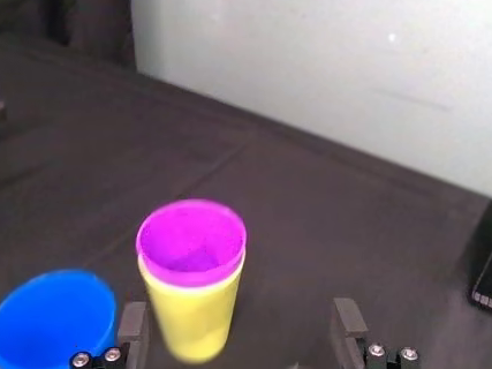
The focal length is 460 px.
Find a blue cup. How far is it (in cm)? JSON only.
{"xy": [53, 329], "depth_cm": 27.4}
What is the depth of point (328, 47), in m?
0.76
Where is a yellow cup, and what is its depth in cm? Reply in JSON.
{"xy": [189, 318], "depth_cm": 26.3}
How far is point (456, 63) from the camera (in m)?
0.64
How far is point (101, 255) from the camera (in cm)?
38.3
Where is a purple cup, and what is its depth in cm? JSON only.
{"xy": [191, 242], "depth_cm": 30.1}
